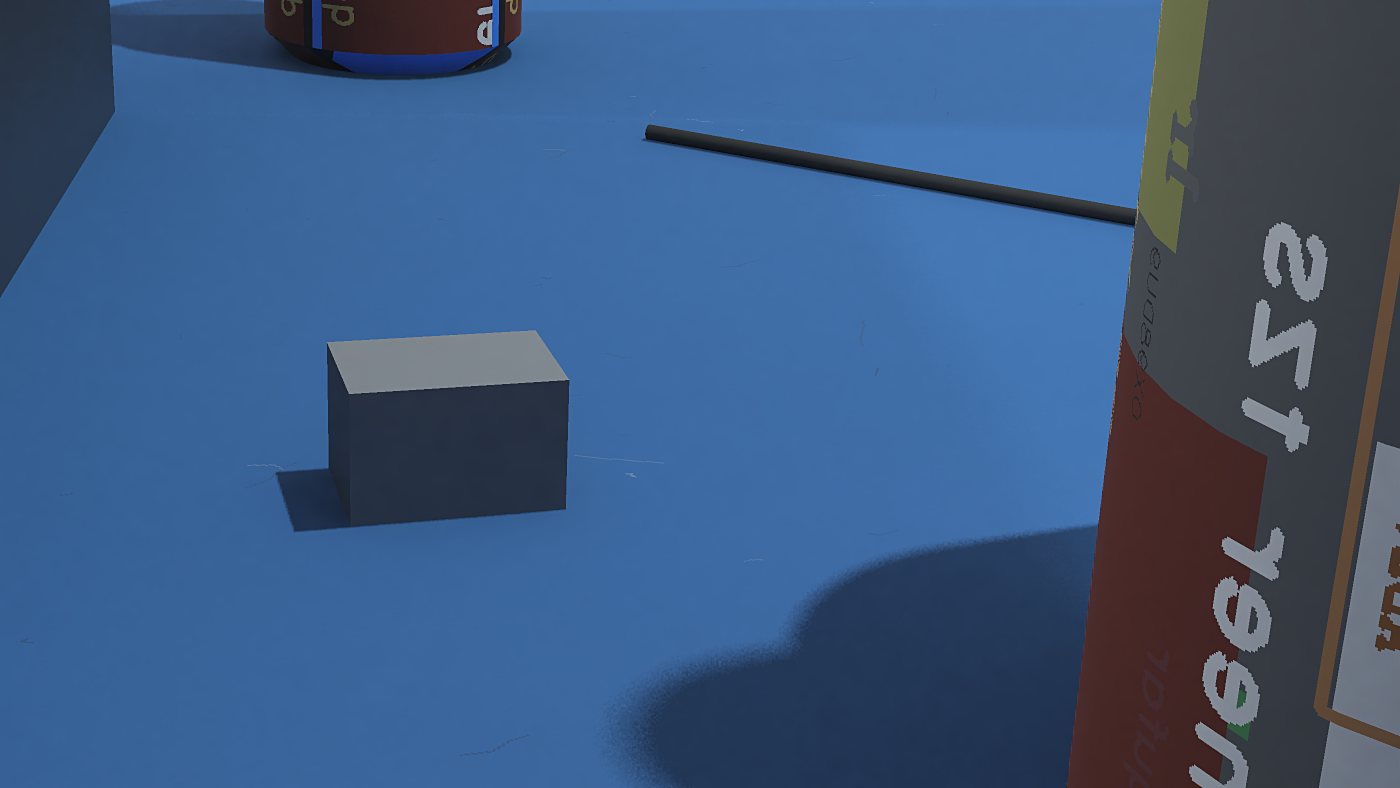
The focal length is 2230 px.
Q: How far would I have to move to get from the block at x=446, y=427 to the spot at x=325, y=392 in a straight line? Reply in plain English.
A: ~2.0 in
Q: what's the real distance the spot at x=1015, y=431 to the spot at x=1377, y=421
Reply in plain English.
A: I'd say 6.7 in.
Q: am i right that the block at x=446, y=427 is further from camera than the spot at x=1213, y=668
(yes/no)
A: Yes.
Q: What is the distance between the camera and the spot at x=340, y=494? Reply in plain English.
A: Depth: 11.5 in.
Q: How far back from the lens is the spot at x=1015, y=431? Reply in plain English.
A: That's 12.8 in.
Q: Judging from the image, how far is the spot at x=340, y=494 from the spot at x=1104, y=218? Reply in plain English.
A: Roughly 7.5 in.
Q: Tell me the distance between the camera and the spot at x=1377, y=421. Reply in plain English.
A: Roughly 6.2 in.
